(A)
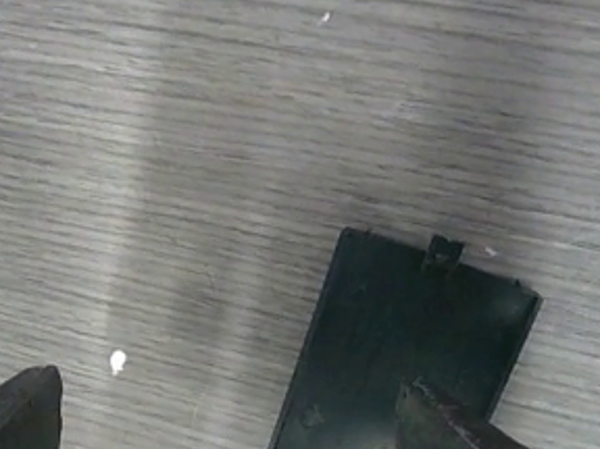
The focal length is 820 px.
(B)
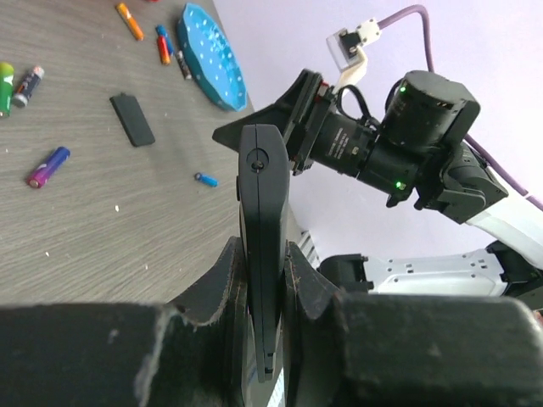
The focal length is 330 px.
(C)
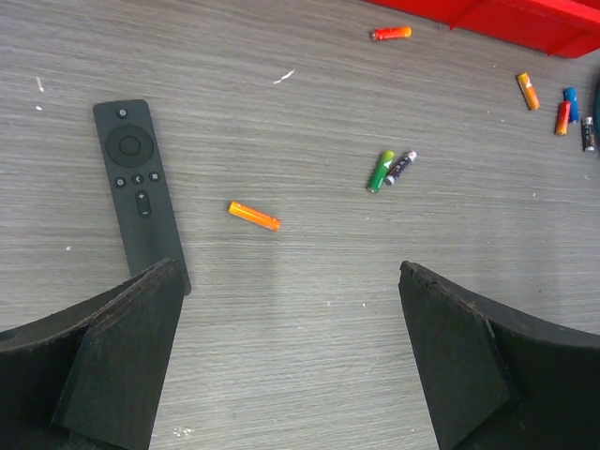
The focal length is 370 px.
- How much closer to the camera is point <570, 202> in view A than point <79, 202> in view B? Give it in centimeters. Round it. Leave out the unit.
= 12
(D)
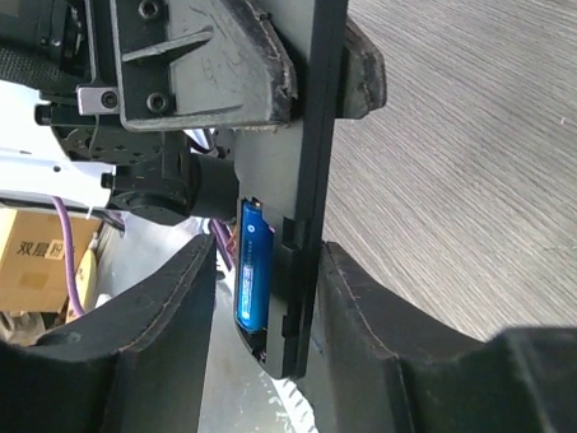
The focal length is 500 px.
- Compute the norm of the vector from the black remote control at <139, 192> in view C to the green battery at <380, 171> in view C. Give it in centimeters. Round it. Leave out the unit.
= 21
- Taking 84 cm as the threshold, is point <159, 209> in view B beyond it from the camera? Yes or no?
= No.
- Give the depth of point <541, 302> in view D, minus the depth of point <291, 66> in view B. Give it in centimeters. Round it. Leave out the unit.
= -50
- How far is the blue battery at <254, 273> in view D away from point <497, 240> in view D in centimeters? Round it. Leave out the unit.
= 20
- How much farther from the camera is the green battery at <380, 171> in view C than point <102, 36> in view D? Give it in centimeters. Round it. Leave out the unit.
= 17
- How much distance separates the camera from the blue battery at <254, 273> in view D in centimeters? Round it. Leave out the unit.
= 15
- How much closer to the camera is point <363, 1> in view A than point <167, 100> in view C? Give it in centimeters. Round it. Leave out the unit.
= 14
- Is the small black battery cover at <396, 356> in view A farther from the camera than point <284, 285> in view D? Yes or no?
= Yes.
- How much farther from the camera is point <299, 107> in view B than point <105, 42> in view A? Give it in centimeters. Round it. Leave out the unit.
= 15
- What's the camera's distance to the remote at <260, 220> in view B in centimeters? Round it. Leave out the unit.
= 9
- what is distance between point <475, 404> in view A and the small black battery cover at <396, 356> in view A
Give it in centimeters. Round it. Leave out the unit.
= 2
